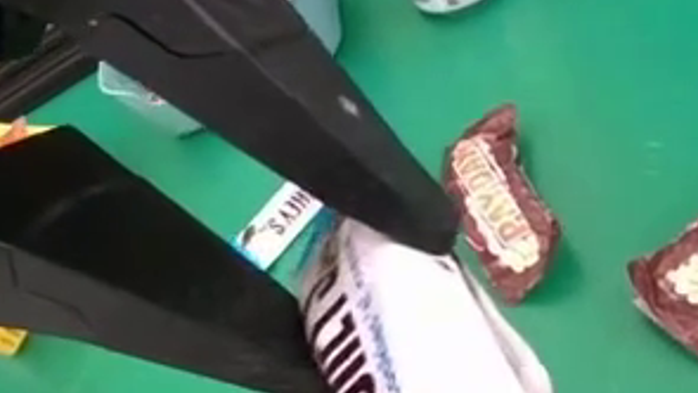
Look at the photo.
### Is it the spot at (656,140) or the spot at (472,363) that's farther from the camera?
spot at (656,140)

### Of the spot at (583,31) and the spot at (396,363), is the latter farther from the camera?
No.

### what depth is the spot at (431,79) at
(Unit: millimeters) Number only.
436

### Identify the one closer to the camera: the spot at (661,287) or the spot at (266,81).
spot at (266,81)

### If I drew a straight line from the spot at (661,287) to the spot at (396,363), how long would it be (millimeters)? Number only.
231

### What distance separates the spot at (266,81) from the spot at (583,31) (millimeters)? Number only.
340

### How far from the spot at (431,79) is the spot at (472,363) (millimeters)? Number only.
367

